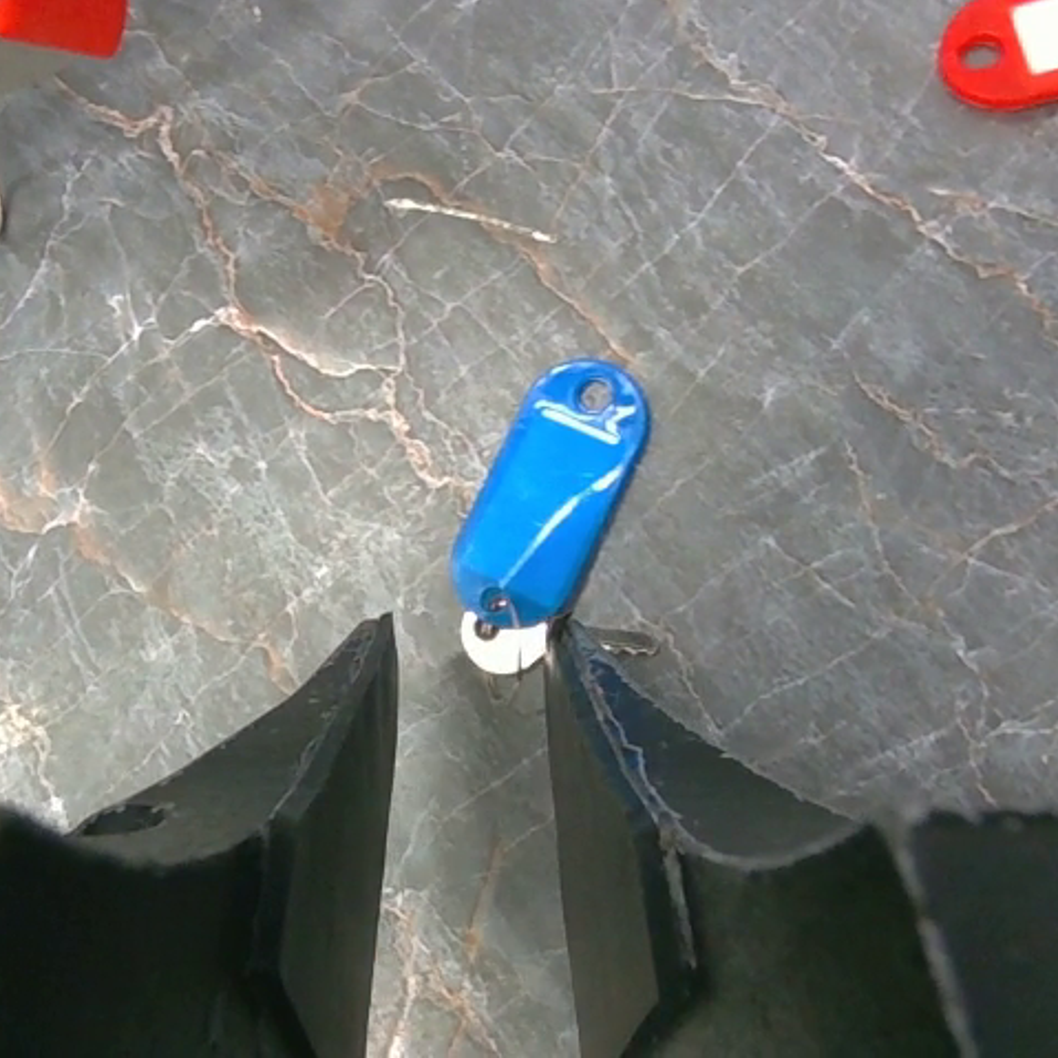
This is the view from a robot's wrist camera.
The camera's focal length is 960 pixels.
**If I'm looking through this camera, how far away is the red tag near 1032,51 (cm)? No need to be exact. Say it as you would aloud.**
fifteen centimetres

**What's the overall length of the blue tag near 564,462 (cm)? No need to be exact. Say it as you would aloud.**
five centimetres

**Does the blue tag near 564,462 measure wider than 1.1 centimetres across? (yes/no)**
yes

